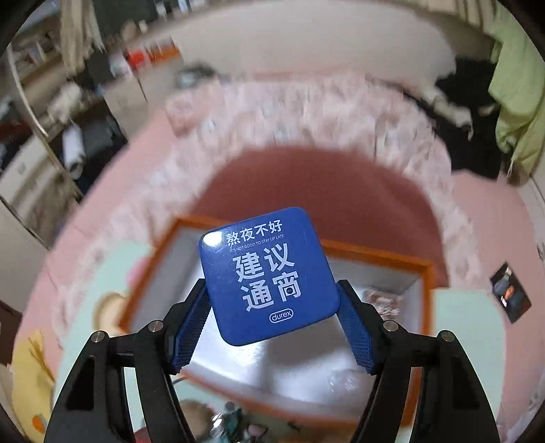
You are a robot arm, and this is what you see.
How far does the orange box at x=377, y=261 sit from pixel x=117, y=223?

47.0 centimetres

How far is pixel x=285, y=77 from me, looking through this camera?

77.0 centimetres

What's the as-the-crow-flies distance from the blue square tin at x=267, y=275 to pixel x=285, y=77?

93.7 centimetres

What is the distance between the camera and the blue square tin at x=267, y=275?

8.5 centimetres

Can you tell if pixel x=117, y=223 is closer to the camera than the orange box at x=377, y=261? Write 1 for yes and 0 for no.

0

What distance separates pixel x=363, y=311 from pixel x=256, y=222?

5.8 centimetres

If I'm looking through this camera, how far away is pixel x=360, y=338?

6.2 centimetres

